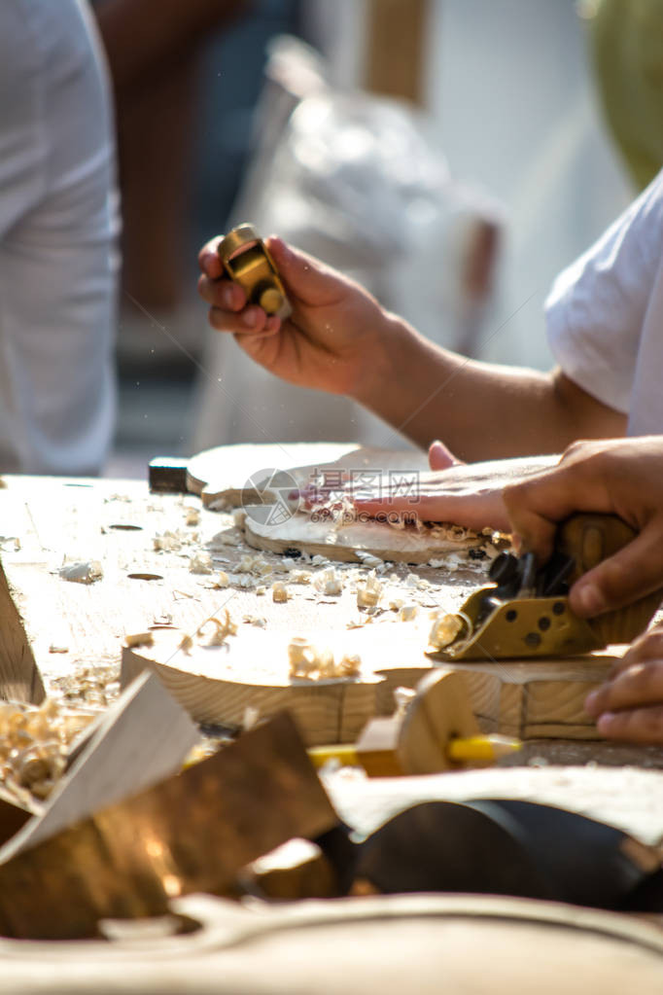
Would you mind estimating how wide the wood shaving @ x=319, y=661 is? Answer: Roughly 2.0 centimetres.
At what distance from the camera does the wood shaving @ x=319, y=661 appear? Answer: Estimated at 99.3 centimetres.
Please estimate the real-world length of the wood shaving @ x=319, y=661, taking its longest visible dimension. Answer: Looks like 4.6 centimetres.
